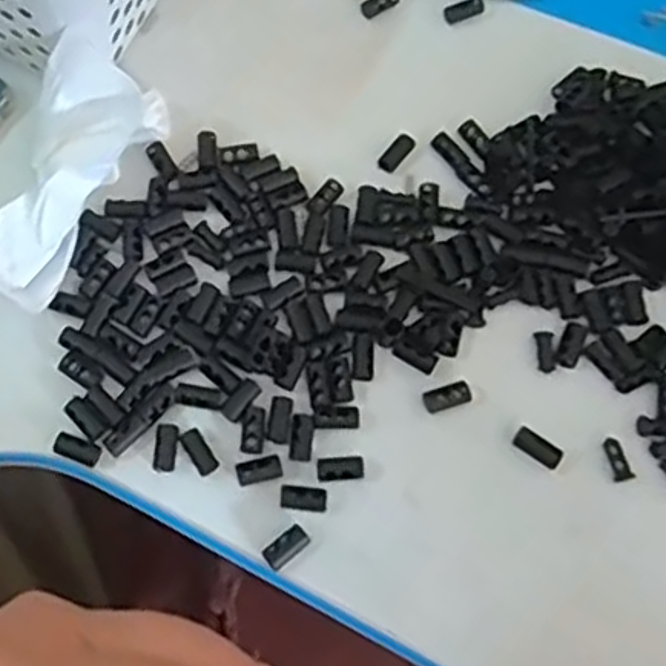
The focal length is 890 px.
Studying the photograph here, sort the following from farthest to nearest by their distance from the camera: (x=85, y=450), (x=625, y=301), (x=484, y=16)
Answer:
(x=484, y=16) → (x=625, y=301) → (x=85, y=450)

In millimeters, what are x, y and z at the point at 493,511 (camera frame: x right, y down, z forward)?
(60, 68, 370)

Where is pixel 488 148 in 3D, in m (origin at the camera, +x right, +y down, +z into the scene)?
(0.071, -0.085, 0.417)

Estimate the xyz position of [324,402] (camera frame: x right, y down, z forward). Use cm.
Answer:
(-0.4, 2.8, 37.3)

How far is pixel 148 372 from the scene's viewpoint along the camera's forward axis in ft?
1.20

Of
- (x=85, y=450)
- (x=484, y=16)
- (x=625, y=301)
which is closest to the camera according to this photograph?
(x=85, y=450)

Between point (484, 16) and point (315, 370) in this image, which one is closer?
point (315, 370)

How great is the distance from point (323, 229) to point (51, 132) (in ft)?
0.42

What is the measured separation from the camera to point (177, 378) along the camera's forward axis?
1.207ft

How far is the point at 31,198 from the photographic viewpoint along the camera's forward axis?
1.162ft

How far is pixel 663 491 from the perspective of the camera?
0.38m

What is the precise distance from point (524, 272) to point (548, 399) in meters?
0.05

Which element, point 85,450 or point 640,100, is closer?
point 85,450

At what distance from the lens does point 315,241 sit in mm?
393

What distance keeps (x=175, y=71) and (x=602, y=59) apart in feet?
0.68

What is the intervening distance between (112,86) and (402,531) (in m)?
0.21

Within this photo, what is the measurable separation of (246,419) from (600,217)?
0.18 m

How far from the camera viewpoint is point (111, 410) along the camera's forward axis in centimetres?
36.1

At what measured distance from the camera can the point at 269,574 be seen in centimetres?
35.3

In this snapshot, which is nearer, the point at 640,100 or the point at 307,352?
the point at 307,352

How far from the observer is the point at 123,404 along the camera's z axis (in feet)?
1.19

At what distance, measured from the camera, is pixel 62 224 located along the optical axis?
1.177 ft

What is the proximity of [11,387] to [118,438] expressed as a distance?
0.166 ft
